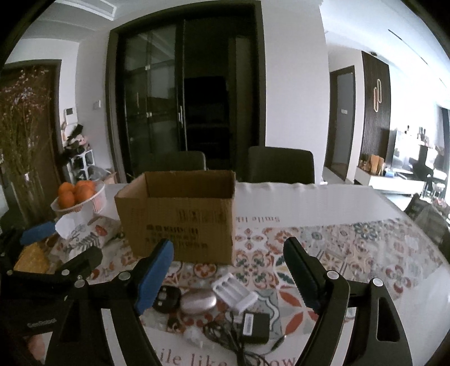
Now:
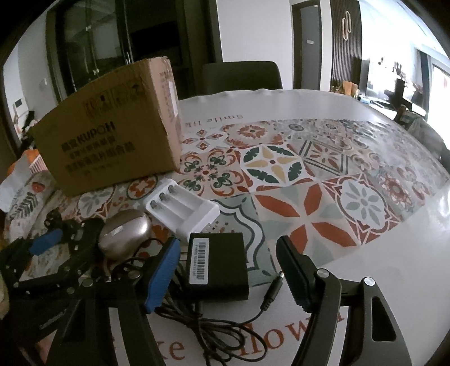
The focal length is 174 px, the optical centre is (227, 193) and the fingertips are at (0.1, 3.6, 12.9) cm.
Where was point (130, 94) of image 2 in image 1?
[215, 218]
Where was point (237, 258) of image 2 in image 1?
[265, 325]
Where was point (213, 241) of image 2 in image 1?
[255, 316]
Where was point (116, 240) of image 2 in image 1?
[196, 306]
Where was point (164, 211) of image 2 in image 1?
[224, 293]
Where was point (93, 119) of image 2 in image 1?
[182, 222]
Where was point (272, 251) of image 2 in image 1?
[281, 323]
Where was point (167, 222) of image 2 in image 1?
[227, 300]
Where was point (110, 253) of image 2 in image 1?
[187, 311]
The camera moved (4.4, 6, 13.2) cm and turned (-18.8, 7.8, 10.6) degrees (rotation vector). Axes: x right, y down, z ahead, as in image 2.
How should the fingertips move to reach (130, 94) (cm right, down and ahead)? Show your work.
In image 1: (215, 218)
Lens distortion: too large to triangulate
Estimated depth ~ 13.9 cm
Right of the camera ~ -10.1 cm
Down from the camera ~ -10.4 cm
Offset = (right, down, depth) - fingertips = (-10.1, -10.4, 13.9) - (0.1, 3.6, 12.9) = (-10.2, -14.0, 1.0) cm
Between the fingers? no
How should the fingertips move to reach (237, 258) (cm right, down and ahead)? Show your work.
In image 1: (265, 325)
Lens distortion: too large to triangulate
Estimated depth ~ 11.1 cm
Right of the camera ~ 0.6 cm
Down from the camera ~ 4.3 cm
Offset = (right, down, depth) - fingertips = (0.6, 4.3, 11.1) - (0.1, 3.6, 12.9) = (0.5, 0.7, -1.8) cm
Between the fingers? yes
